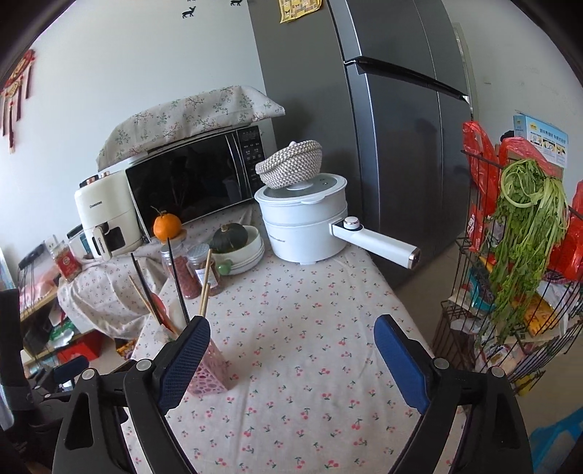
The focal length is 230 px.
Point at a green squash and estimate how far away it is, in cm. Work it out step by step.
Location: (231, 237)
Endpoints: (210, 242), (247, 233)
Size in the image = sqrt((247 - 210)^2 + (242 - 233)^2) = 38 px
Physical size ≈ 10.1 cm
Distance = focal length * physical size / size in the image = 230 * 10.1 / 38 = 61.1 cm
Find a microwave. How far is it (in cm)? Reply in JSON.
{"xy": [191, 178], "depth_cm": 60.9}
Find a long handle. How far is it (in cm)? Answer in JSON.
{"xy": [391, 249], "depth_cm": 39.2}
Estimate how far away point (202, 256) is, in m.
0.48
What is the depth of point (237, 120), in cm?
57.3
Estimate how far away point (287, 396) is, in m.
0.29
